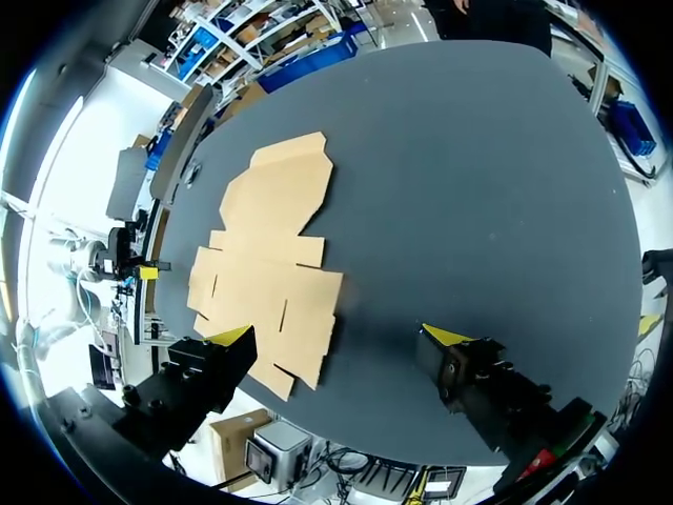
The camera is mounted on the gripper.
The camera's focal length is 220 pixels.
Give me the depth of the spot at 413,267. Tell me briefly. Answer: Around 21.4 cm.
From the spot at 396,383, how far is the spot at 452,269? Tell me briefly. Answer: roughly 12.6 cm
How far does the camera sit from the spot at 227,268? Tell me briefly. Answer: 36.6 cm from the camera.
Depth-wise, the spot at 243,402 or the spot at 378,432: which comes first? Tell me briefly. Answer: Closer: the spot at 378,432
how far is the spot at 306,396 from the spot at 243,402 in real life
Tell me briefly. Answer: 149.7 cm
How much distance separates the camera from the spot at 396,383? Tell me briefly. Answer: It's roughly 19.1 cm from the lens.
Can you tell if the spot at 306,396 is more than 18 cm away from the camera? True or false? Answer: True.
